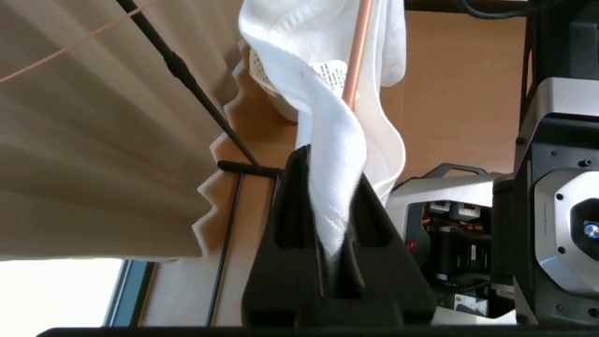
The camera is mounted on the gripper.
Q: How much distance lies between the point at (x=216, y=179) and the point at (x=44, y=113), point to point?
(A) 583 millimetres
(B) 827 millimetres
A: B
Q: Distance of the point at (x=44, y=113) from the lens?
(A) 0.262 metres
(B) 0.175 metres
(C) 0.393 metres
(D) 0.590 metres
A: D
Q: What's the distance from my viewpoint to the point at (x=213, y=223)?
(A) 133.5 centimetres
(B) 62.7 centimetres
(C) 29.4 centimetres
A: A
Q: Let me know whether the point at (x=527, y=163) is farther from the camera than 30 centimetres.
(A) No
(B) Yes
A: B
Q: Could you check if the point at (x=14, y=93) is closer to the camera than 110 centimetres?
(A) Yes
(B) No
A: A
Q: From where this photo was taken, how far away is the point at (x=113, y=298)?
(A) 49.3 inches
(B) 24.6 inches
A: A
